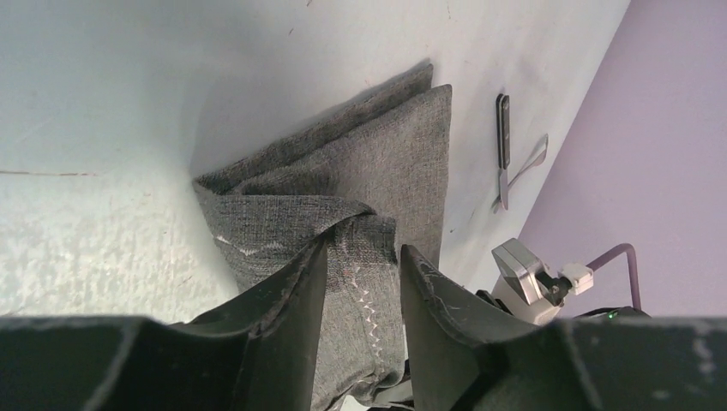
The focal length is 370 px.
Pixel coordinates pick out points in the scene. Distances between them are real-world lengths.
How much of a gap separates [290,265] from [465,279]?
476 mm

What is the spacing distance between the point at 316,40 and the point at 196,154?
7.2 cm

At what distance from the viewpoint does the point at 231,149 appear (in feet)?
0.51

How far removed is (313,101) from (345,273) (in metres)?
0.09

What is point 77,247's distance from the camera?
12.5cm

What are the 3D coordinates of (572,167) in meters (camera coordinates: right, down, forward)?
(0.393, -0.076, 0.695)

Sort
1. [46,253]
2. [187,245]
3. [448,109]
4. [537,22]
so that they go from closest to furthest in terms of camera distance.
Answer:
[46,253] → [187,245] → [448,109] → [537,22]

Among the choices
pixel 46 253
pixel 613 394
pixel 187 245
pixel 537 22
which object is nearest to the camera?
pixel 613 394

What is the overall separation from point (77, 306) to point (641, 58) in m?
0.81

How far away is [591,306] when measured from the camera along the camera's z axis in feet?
2.25

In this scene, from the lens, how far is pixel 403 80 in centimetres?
22.0

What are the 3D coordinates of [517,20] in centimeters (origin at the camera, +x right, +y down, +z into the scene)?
(12.8, -15.6, 30.7)

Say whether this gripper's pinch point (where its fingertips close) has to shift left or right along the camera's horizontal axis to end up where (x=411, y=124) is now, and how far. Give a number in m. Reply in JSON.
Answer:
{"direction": "right", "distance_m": 0.029}

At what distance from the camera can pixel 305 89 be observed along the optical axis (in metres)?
0.17

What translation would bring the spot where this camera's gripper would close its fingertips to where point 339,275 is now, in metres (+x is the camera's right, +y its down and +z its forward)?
(-0.011, 0.017, 0.039)

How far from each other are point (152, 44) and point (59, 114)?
1.34 inches

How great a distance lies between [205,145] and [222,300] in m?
0.08

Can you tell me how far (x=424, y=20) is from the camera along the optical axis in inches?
8.45

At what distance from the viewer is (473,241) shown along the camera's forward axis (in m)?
0.49

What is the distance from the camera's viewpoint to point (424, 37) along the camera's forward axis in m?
0.22

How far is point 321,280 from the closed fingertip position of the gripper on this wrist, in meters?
0.02

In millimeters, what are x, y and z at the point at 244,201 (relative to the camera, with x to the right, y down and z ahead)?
(-48, -2, 145)

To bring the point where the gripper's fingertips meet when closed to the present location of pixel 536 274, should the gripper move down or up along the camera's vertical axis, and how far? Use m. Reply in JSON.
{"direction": "down", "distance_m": 0.034}

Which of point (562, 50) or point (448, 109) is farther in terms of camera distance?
point (562, 50)

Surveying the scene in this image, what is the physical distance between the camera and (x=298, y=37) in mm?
155

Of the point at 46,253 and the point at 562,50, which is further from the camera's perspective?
the point at 562,50

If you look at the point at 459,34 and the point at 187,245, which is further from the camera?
the point at 459,34
